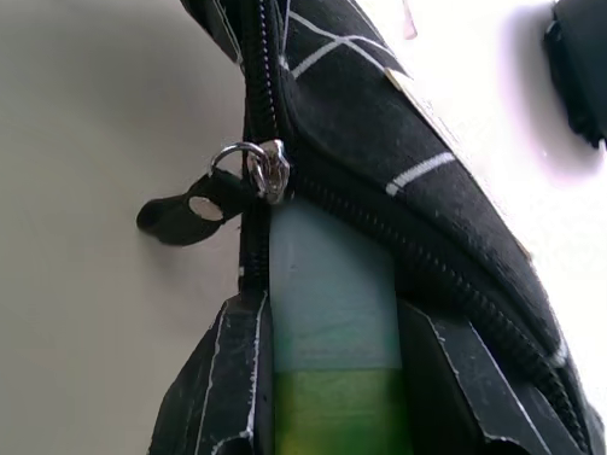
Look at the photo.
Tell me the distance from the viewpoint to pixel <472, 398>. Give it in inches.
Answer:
around 2.4 inches
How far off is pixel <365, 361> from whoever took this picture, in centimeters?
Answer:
around 8.2 centimeters
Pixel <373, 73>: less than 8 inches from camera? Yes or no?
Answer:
yes
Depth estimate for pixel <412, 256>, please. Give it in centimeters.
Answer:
around 8.3 centimeters
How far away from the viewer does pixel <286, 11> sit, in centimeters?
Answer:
around 9.9 centimeters
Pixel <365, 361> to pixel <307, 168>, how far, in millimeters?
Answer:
around 36 millimeters
